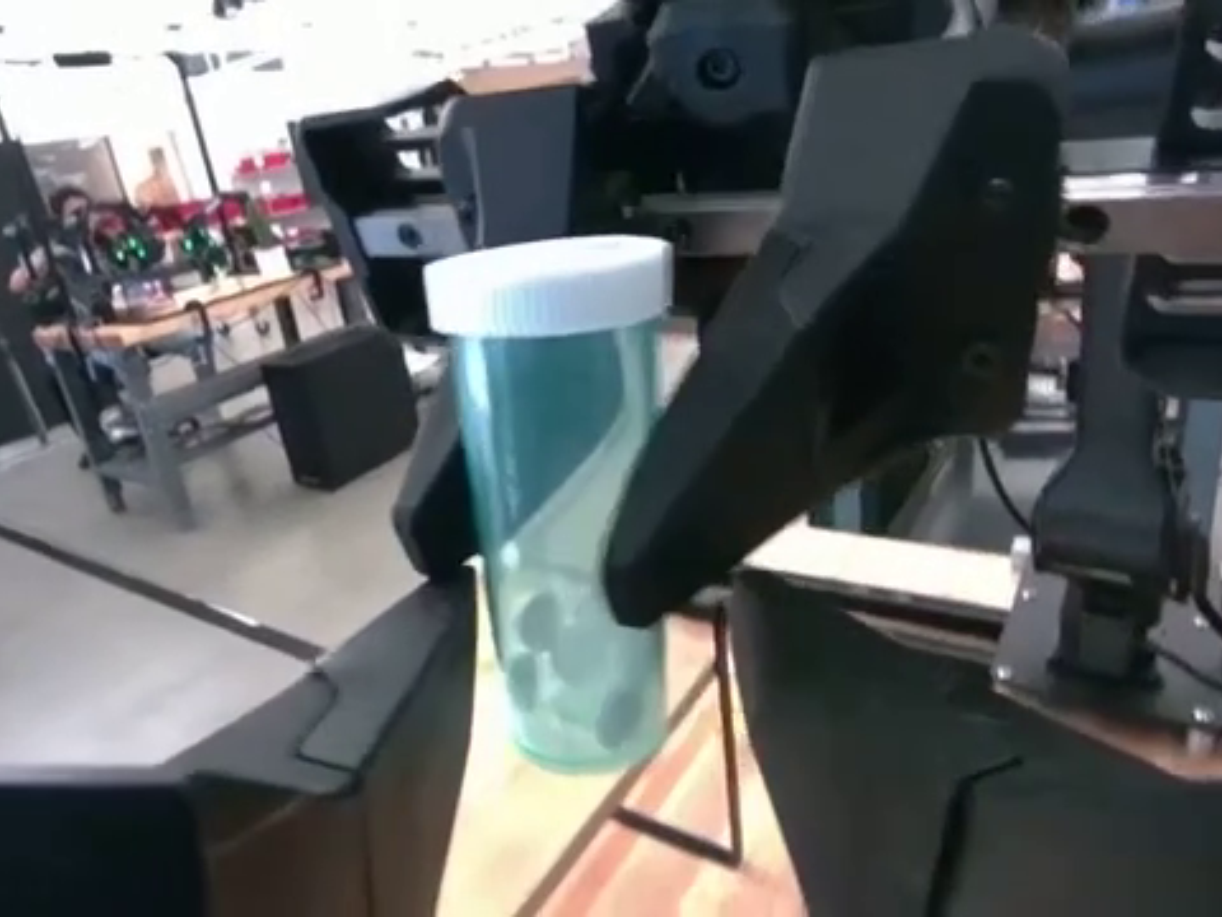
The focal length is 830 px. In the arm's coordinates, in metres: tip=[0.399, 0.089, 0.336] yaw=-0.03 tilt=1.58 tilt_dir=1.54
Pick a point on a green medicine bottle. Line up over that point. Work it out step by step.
Green medicine bottle: at (563, 485)
Spot straight below the gripper: (621, 609)
Error right in the image ≈ -0.005 m
Error up in the image ≈ -0.003 m
Image right, in the arm's axes = (cos(yaw), sin(yaw)) = (cos(-0.03), sin(-0.03)) = (1.000, -0.030)
Image up, in the arm's axes = (-sin(yaw), cos(yaw)) = (0.030, 1.000)
Move = error right × image right + error up × image up = -0.005 × (1.000, -0.030) + (-0.003) × (0.030, 1.000) = (-0.005, -0.003) m
Target = tip + move = (0.399, 0.089) + (-0.005, -0.003) = (0.394, 0.086) m
Distance to move = √((-0.005)² + (-0.003)²) = 0.006 m
Lined up to begin with (within 0.02 m)? 0.006 < 0.02, so yes
